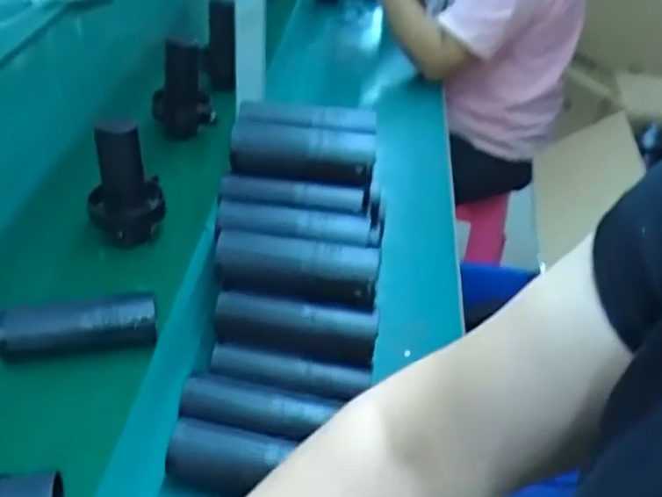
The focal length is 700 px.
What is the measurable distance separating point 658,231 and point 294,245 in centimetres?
47.6

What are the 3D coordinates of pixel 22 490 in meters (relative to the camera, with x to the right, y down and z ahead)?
(-0.255, 0.200, 0.576)

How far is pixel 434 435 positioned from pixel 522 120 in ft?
4.84

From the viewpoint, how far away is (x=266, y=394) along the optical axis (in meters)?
0.67

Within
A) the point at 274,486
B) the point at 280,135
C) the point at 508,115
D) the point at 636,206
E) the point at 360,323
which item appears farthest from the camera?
the point at 508,115

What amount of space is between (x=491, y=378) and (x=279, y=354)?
364mm

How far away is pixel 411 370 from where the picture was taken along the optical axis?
1.280ft

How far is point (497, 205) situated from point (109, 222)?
134.0 cm

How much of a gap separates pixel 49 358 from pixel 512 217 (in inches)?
63.66

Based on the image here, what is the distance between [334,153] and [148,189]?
0.878 ft

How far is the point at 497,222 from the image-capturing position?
2.06 m

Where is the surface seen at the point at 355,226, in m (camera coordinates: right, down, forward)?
(0.026, -0.024, 0.745)

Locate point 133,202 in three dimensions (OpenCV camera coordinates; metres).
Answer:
(-0.258, -0.060, 0.908)

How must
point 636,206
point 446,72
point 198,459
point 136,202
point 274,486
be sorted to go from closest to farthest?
1. point 636,206
2. point 274,486
3. point 198,459
4. point 136,202
5. point 446,72

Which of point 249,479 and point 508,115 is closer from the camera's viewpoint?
point 249,479

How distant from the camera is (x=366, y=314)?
69.7cm

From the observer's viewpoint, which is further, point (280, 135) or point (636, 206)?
point (280, 135)

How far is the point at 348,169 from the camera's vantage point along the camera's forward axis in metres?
0.84

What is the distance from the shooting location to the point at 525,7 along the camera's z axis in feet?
5.13

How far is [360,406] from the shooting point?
40.0cm

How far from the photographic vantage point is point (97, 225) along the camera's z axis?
0.92 m

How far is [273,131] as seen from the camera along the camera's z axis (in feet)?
2.69

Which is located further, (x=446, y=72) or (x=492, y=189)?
(x=492, y=189)
